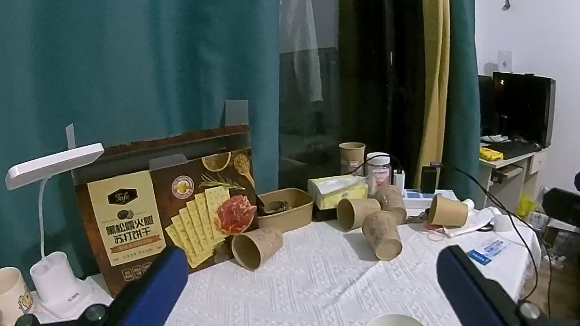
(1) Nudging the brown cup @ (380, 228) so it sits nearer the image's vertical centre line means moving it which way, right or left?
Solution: Left
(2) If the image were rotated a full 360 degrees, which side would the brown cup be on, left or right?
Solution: Right
